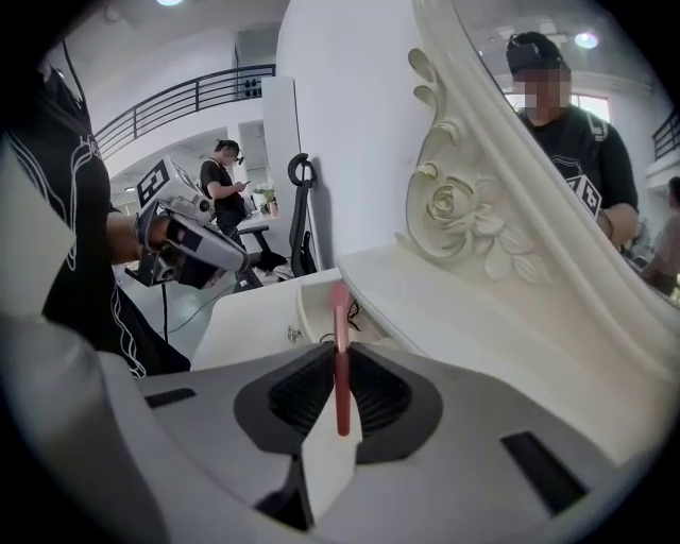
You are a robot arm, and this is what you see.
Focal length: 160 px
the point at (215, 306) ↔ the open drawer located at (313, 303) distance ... 0.258 metres
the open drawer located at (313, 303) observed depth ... 0.267 metres
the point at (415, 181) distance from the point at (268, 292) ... 0.373 metres
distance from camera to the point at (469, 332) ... 0.125 metres
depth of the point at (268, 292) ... 0.357 metres
